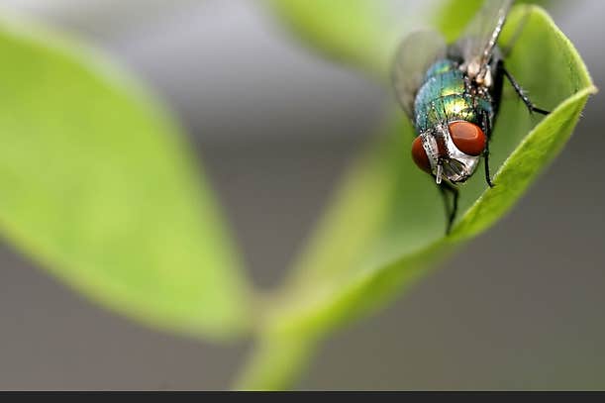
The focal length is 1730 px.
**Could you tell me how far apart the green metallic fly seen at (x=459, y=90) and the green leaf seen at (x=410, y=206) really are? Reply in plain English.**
A string stretched from the green metallic fly seen at (x=459, y=90) to the green leaf seen at (x=410, y=206) would measure 5 mm.

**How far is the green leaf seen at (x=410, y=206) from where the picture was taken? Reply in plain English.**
The range from the camera to the green leaf seen at (x=410, y=206) is 62 mm.

